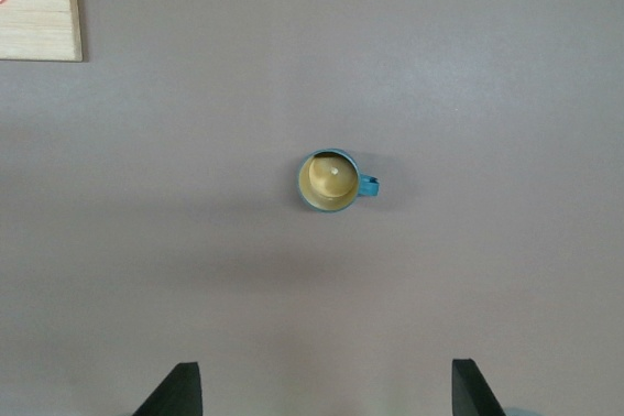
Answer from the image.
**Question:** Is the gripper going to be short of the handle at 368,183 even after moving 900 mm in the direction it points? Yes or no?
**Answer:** no

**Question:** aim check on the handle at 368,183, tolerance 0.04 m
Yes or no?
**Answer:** no

